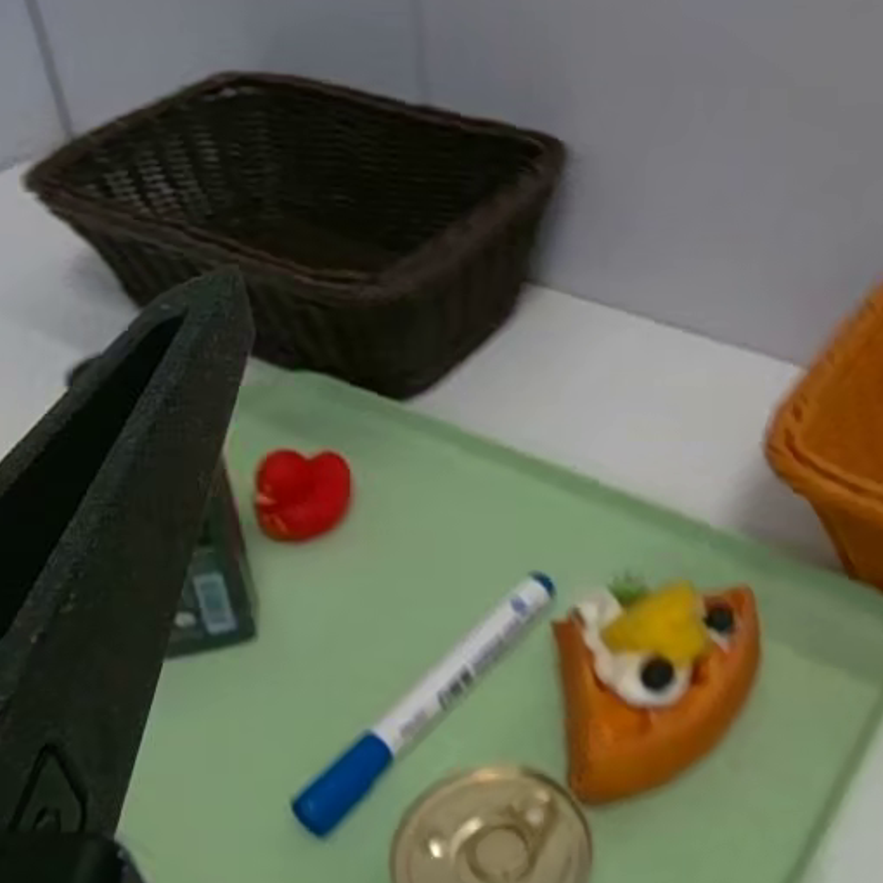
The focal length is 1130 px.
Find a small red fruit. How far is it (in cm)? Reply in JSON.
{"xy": [303, 492], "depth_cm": 52.6}
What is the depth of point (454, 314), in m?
0.618
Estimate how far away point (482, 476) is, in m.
0.568
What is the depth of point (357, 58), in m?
0.735
